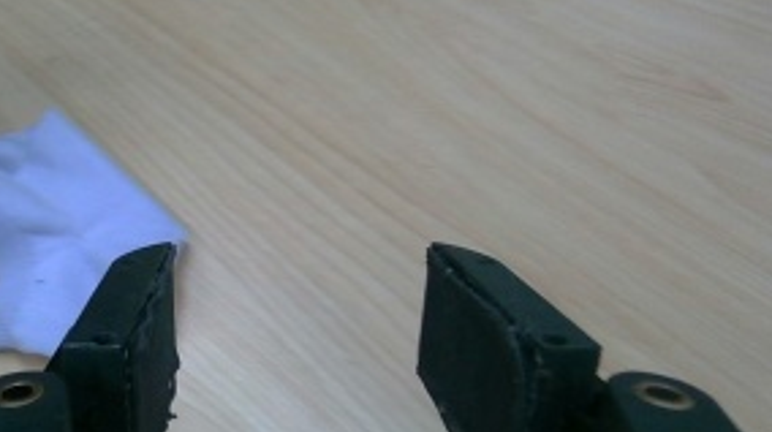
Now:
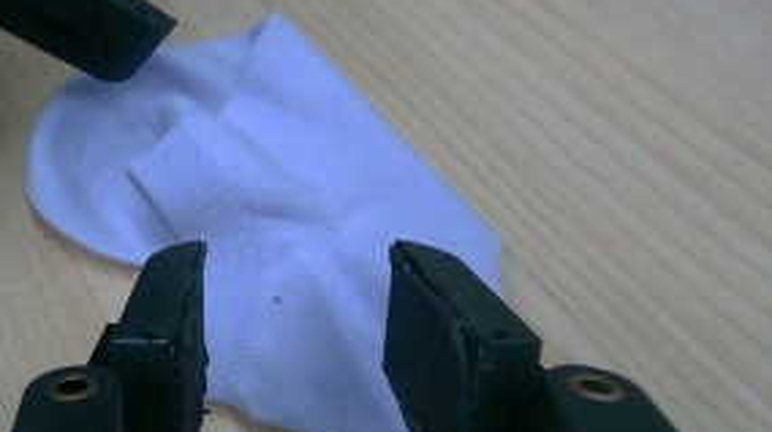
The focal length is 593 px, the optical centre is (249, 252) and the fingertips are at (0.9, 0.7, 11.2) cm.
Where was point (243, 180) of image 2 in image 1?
[19, 214]
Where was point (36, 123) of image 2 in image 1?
out of view
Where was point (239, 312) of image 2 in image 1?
[18, 291]
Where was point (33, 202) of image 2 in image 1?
out of view
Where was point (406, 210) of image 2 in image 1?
[126, 220]
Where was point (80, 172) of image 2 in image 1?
out of view
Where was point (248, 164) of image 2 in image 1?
[24, 204]
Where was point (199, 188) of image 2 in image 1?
out of view
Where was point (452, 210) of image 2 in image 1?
[154, 216]
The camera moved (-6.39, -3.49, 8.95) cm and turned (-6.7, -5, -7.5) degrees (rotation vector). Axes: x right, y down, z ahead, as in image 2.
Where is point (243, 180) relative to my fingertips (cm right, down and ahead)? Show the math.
Same point in image 1: (19, 214)
Lens distortion: small
Without the rotation = (19, 214) rotated by (6.7, 5, 7.5) degrees = (85, 120)
Disparity in x = 85 - 243 = -158 px
Pixels from centre = 85 - 249 = -164 px
Depth = (focal length * move right - pixels from centre * move ahead) / disparity = (593 * (-6.39) - (-164) * 8.95) / (-158) = (-3789.27 - (-1467.8)) / (-158) = -2321.47 / (-158) = 14.7 cm
Right of the camera = (x - centre x) * depth / focal length = (243 - 249) * 14.7 / 593 = -0.1 cm
Down from the camera = (y - centre y) * depth / focal length = (180 - 252) * 14.7 / 593 = -1.8 cm
From the fingertips = (right, down, depth) - fingertips = (-0.1, -1.8, 14.7) - (0.9, 0.7, 11.2) = (-1.0, -2.5, 3.5) cm
Between the fingers? no
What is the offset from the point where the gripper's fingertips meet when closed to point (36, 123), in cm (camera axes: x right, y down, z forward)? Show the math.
Same point in image 1: out of view, so can't triangulate
Depth: about 16.7 cm
Right of the camera = (x - centre x) * depth / focal length = (36 - 249) * 16.7 / 593 = -6.0 cm
Down from the camera = (y - centre y) * depth / focal length = (123 - 252) * 16.7 / 593 = -3.6 cm
From the fingertips = (right, down, depth) - fingertips = (-6.0, -3.6, 16.7) - (0.9, 0.7, 11.2) = (-6.9, -4.3, 5.5) cm
Between the fingers? no
